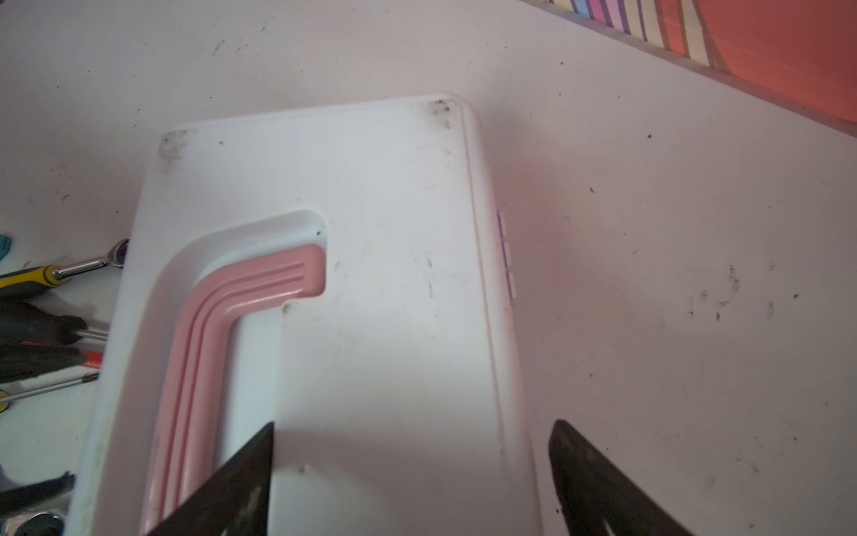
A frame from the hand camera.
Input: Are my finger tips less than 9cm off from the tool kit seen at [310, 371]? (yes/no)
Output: Yes.
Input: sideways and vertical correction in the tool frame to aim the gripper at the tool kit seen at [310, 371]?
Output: Left: 2.9cm and up: 2.0cm.
